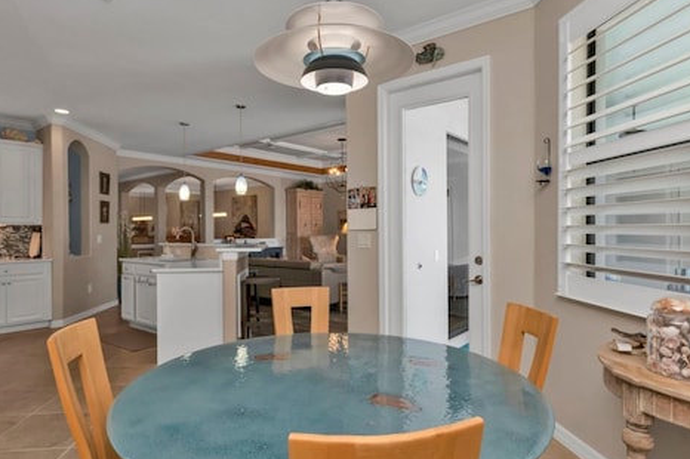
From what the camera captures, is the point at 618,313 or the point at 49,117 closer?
the point at 618,313

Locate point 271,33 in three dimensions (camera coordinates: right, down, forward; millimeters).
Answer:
(-533, -1425, 3386)

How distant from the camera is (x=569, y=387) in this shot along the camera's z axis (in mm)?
2431

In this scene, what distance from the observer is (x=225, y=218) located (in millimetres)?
12639

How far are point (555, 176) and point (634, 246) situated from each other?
0.68m

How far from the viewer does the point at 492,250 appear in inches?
115

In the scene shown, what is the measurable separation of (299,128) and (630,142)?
478 centimetres

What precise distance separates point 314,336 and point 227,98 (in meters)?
3.66

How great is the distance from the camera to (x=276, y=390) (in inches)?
50.9

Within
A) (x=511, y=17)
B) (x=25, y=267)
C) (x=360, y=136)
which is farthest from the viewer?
(x=25, y=267)

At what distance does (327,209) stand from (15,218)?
22.1 ft

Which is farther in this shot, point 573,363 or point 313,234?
point 313,234

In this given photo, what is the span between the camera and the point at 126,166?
26.3ft

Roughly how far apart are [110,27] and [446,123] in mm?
2690

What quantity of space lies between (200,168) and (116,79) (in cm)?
458

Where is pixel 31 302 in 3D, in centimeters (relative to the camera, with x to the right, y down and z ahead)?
(-397, 94, 569)

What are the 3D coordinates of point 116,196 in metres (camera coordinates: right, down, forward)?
(-3.73, -0.53, 7.42)

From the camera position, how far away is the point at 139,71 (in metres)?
4.21

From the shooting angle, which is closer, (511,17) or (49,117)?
(511,17)

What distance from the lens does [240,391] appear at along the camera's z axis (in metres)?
1.28

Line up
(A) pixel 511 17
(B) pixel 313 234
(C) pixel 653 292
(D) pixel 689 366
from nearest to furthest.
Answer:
(D) pixel 689 366 < (C) pixel 653 292 < (A) pixel 511 17 < (B) pixel 313 234

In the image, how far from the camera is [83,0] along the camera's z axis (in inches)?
117

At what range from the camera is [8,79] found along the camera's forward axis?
448 centimetres
